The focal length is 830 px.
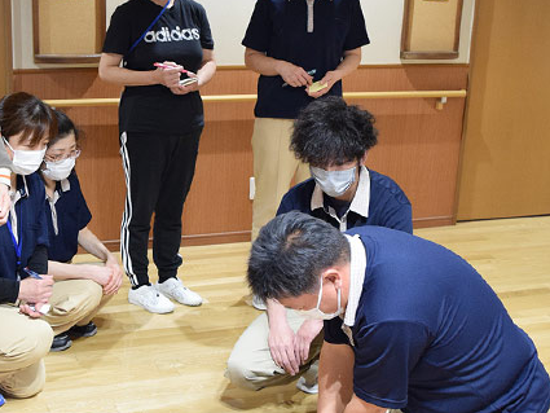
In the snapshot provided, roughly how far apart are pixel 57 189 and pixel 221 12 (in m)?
1.61

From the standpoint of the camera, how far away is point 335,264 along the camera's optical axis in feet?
5.65

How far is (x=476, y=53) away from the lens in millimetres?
4841

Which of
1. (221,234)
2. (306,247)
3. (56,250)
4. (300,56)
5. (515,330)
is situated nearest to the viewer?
(306,247)

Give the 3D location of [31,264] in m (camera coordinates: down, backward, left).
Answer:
(0.19, -2.70, 0.81)

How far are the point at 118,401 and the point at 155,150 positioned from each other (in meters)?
1.12

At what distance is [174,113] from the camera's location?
3.39 meters

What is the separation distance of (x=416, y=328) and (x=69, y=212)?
5.33ft

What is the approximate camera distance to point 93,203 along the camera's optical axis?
4088 mm

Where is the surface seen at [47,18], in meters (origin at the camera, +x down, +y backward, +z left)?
(-0.87, -3.78, 1.05)

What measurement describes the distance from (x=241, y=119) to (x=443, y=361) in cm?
265

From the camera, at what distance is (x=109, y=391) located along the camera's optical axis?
2755 millimetres

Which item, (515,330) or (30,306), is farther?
(30,306)

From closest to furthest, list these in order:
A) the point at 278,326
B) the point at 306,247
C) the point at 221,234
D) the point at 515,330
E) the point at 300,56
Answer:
1. the point at 306,247
2. the point at 515,330
3. the point at 278,326
4. the point at 300,56
5. the point at 221,234

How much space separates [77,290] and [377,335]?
1.51 meters

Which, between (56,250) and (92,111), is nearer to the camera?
(56,250)

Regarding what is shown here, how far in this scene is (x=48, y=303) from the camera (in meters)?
2.66

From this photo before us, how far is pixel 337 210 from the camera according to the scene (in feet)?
8.47

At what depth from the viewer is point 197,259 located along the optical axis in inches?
164

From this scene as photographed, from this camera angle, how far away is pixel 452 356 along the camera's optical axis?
1.85m

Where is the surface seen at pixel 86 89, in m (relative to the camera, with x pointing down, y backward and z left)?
(-0.56, -3.93, 0.91)

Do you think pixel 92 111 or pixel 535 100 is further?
pixel 535 100

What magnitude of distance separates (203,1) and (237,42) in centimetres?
26
